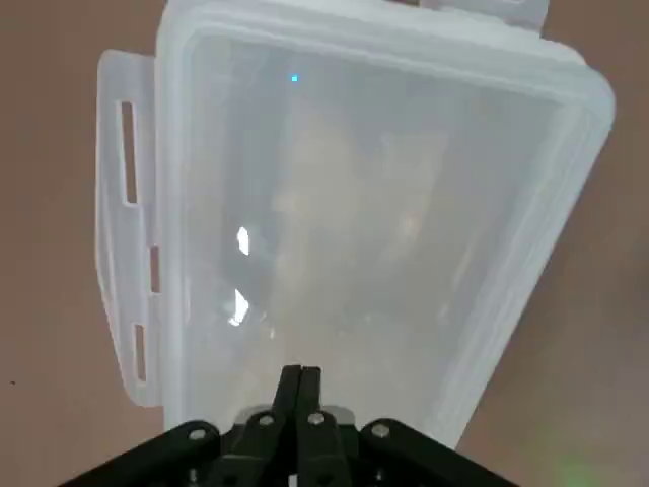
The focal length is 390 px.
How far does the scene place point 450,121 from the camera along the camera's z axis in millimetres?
216

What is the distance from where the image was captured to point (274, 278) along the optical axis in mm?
264

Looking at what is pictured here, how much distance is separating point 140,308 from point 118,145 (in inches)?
4.21

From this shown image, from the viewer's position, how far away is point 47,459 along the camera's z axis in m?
0.396

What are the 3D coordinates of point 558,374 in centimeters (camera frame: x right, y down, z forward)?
(20.9, 11.7, 35.0)

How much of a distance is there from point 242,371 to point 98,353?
0.144 m

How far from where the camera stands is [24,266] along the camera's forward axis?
294mm

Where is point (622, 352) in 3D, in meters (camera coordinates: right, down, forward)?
(0.258, 0.093, 0.339)

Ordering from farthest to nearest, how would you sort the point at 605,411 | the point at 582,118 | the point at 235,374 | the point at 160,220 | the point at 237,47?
the point at 605,411 → the point at 235,374 → the point at 160,220 → the point at 237,47 → the point at 582,118

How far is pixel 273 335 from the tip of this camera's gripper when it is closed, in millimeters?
128

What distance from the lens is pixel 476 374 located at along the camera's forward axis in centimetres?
27.9

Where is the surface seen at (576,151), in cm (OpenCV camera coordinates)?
(11.5, -4.3, 17.9)

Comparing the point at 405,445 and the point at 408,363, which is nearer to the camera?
the point at 405,445

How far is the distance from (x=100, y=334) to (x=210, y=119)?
225 millimetres

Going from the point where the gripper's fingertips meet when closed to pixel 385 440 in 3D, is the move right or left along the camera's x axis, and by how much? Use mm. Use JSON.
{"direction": "right", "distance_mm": 24}

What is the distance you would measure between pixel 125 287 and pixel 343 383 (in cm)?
16.6

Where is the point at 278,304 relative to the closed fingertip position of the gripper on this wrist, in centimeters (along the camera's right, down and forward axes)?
(-2.4, -1.3, 11.6)

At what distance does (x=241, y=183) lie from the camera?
230 millimetres

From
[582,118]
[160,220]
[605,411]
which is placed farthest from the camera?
[605,411]

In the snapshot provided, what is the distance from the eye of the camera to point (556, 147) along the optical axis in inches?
7.73

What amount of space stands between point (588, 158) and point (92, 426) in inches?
17.72

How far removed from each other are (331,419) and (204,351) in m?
0.189

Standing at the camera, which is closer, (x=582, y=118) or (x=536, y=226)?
(x=582, y=118)

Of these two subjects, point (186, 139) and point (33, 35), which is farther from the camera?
point (33, 35)

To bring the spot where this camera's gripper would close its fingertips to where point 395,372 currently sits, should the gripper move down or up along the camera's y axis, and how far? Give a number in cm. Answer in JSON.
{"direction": "down", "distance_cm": 4.0}

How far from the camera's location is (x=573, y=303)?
12.39 inches

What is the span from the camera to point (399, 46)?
0.147 m
